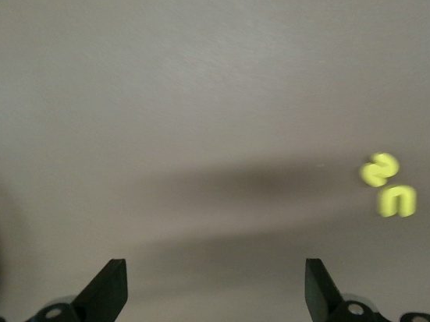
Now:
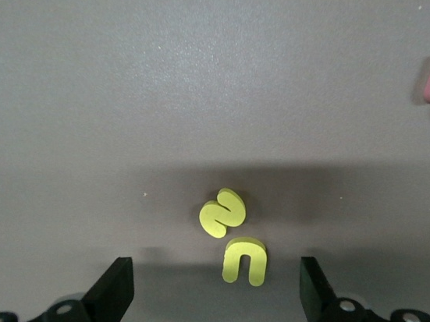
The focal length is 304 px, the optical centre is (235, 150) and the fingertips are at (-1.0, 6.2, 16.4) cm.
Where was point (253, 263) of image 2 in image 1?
[406, 200]
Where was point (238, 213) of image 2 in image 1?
[392, 167]
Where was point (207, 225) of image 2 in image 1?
[368, 179]
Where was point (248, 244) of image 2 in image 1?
[401, 187]
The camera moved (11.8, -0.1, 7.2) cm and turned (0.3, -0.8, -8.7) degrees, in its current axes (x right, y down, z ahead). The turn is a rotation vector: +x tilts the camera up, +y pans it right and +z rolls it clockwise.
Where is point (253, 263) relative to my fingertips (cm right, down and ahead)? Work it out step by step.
In image 1: (406, 200)
Lens distortion: small
Corrected for the turn = (406, 200) rotated by (-0.3, 0.8, 8.7) degrees = (402, 228)
Disparity in x = 402 − 253 = 149 px
Pixels from centre = 402 − 235 = 167 px
Depth = (focal length × move right − pixels from centre × move ahead) / disparity = (304 × 11.8 − 167 × 7.2) / 149 = (3587.2 − 1202.4) / 149 = 2384.8 / 149 = 16.0 cm
Right of the camera = (x − centre x) × depth / focal length = (253 − 235) × 16.0 / 304 = 0.9 cm
Down from the camera = (y − centre y) × depth / focal length = (263 − 150) × 16.0 / 304 = 5.9 cm
From the fingertips = (right, down, depth) − fingertips = (0.9, 5.9, 16.0) − (-1.0, 6.2, 16.4) = (1.9, -0.3, -0.4) cm
Between the fingers? maybe
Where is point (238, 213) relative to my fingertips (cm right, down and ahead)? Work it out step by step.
In image 1: (392, 167)
Lens distortion: small
Corrected for the turn = (392, 167) rotated by (-0.3, 0.8, 8.7) degrees = (393, 193)
Disparity in x = 393 − 238 = 155 px
Pixels from centre = 393 − 235 = 158 px
Depth = (focal length × move right − pixels from centre × move ahead) / disparity = (304 × 11.8 − 158 × 7.2) / 155 = (3587.2 − 1137.6) / 155 = 2449.6 / 155 = 15.8 cm
Right of the camera = (x − centre x) × depth / focal length = (238 − 235) × 15.8 / 304 = 0.2 cm
Down from the camera = (y − centre y) × depth / focal length = (213 − 150) × 15.8 / 304 = 3.3 cm
From the fingertips = (right, down, depth) − fingertips = (0.2, 3.3, 15.8) − (-1.0, 6.2, 16.4) = (1.2, -2.9, -0.6) cm
Between the fingers? no
